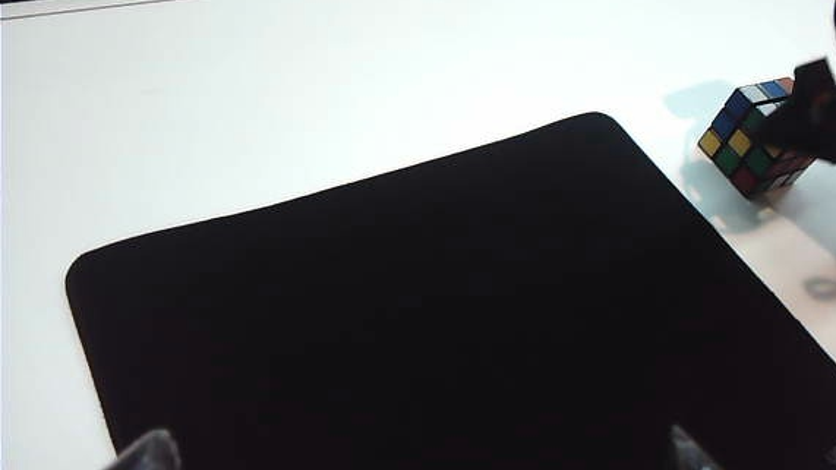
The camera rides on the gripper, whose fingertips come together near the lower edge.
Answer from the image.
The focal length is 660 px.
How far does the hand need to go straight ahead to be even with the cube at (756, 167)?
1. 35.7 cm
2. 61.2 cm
1.
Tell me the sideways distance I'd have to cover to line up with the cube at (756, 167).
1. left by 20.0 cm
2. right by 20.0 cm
2.
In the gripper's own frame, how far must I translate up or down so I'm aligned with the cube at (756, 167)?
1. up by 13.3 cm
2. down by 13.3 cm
2.
